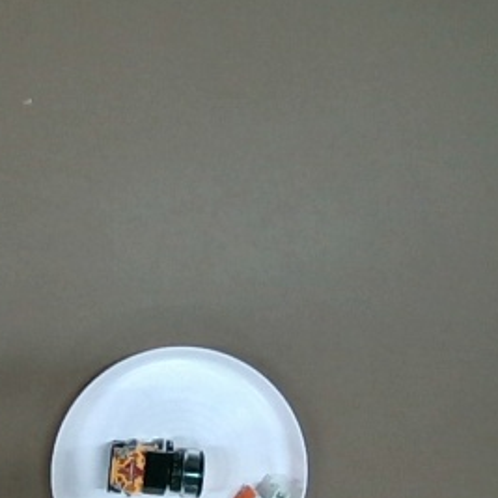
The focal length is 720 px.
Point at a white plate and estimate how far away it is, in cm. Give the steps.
Location: (198, 398)
Opposite edges: (51, 472), (306, 472)
Apparent size = 306 - 51 = 255 px
True size ~ 18.5 cm
Distance from the camera = focal length * true size / apparent size = 720 * 18.5 / 255 = 52.2 cm
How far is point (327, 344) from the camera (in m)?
0.53
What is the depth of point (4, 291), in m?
0.52
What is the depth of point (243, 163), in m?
0.52
